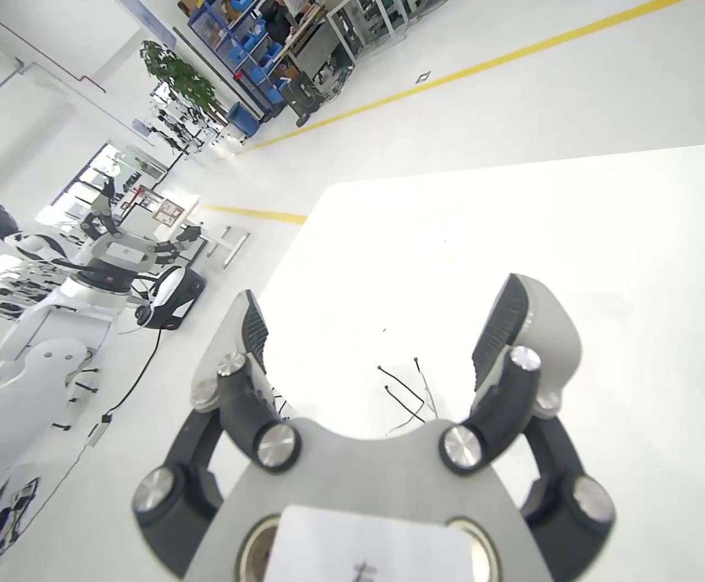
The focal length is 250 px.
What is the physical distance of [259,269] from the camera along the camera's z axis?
7.524 ft

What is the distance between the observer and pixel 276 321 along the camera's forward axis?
2.152ft

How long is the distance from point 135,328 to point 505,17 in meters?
5.222

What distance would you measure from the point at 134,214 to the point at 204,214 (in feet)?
4.414

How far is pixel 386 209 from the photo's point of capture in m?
0.615

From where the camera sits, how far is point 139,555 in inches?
56.74

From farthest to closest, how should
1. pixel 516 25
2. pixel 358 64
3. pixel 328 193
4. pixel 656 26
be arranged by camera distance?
1. pixel 358 64
2. pixel 516 25
3. pixel 656 26
4. pixel 328 193

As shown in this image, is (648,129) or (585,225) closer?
(585,225)

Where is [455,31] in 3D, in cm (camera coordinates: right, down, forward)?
(77.9, -227.7, 233.0)

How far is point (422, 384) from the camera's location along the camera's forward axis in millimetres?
375

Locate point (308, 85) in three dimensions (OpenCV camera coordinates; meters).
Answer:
(-0.891, -2.536, 3.337)

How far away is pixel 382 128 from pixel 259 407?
261.4 cm

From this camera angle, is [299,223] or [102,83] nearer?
[299,223]

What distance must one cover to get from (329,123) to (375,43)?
56.57 inches

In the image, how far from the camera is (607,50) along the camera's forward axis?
133.7 cm

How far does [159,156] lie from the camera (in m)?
5.151

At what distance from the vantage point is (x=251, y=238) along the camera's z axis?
8.850 ft

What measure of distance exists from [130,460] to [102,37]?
21.519ft

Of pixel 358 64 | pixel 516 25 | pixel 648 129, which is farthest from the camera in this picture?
pixel 358 64

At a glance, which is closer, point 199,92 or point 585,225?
point 585,225

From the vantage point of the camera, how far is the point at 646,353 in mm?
261

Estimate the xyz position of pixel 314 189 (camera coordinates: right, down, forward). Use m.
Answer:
(-0.583, -0.815, 2.430)

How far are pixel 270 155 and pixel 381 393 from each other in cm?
405.4
